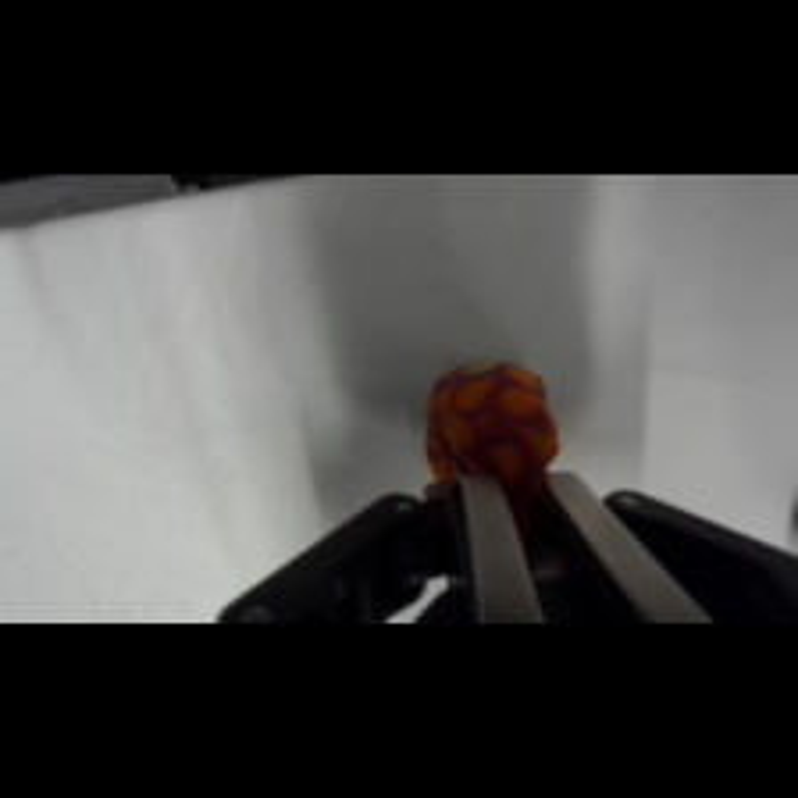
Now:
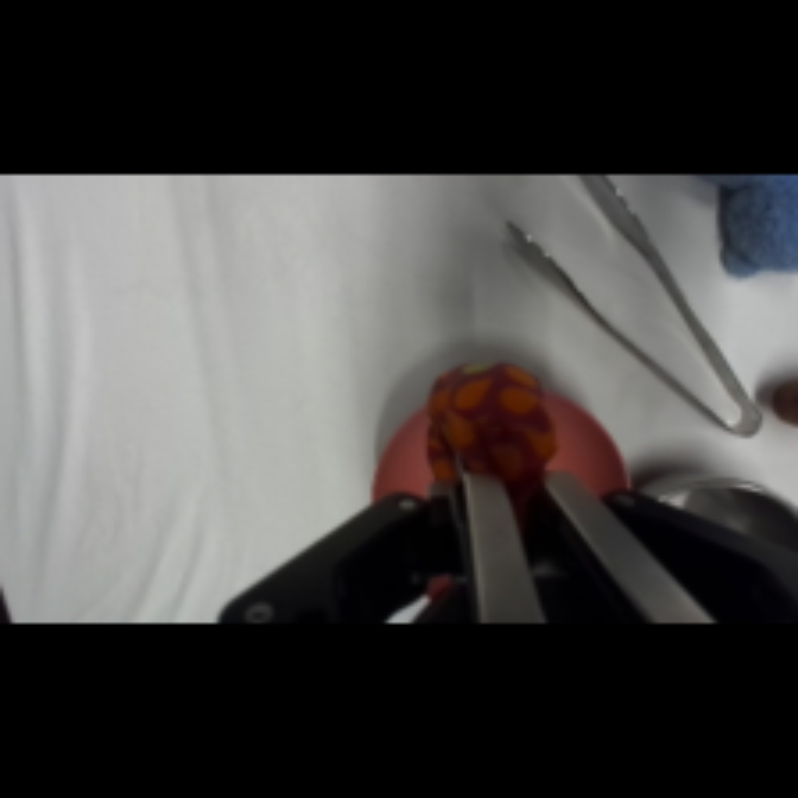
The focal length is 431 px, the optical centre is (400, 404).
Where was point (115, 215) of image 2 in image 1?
out of view
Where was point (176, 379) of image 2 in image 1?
out of view
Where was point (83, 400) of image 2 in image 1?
out of view
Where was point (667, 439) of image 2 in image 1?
out of view
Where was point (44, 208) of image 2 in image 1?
out of view
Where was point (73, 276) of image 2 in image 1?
out of view
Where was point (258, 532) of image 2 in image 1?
out of view
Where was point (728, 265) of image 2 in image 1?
out of view
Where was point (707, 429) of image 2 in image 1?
out of view
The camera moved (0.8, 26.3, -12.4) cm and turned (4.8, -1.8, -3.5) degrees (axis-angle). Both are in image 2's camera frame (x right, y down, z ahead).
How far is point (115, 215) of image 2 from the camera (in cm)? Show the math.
Same point in image 1: out of view, so can't triangulate
Estimated depth: about 33.4 cm
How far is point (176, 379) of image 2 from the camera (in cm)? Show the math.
Same point in image 1: out of view, so can't triangulate
Estimated depth: about 35.7 cm
